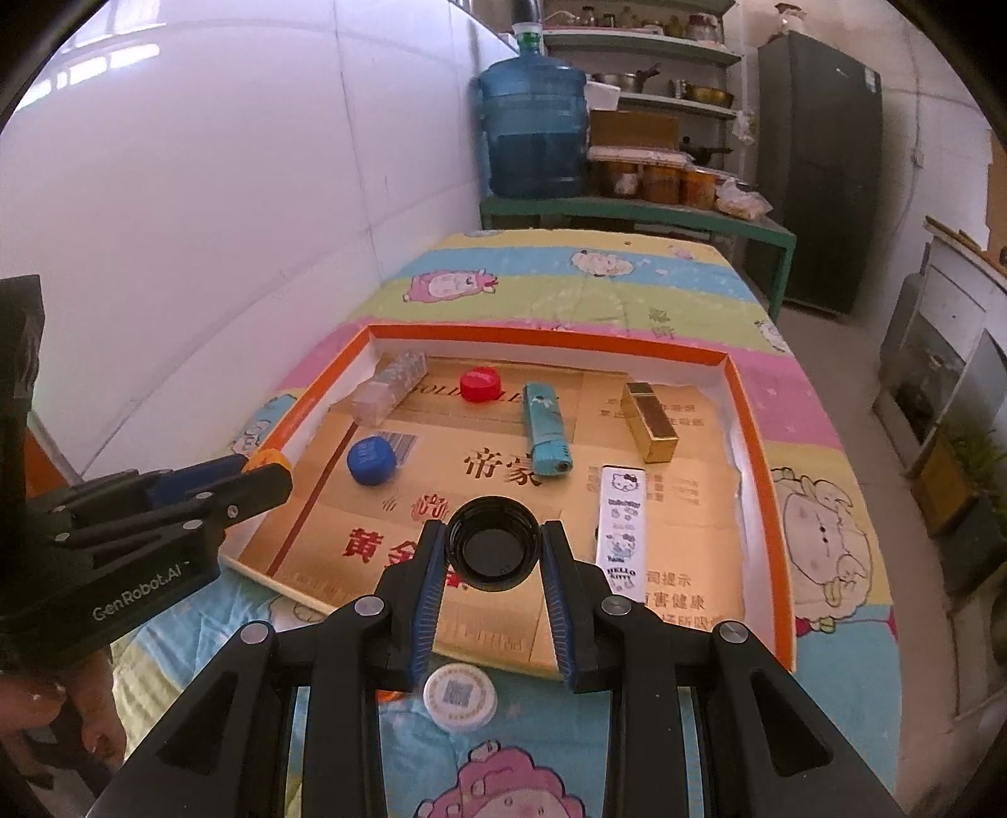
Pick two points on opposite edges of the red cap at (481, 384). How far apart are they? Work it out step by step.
Actual size ≈ 2.9 cm
Opposite edges: (460, 387), (500, 382)
Size in pixels = √((500 − 460)² + (387 − 382)²) = 40 px
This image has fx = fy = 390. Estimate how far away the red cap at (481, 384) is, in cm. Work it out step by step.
Distance from the camera = focal length × actual size ÷ size in pixels = 390 × 2.9 ÷ 40 = 28.3 cm
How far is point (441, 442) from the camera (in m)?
0.248
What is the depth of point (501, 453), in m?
0.237
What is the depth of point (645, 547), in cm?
17.3
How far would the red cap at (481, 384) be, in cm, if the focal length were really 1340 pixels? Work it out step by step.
Distance from the camera = focal length × actual size ÷ size in pixels = 1340 × 2.9 ÷ 40 = 97.2 cm
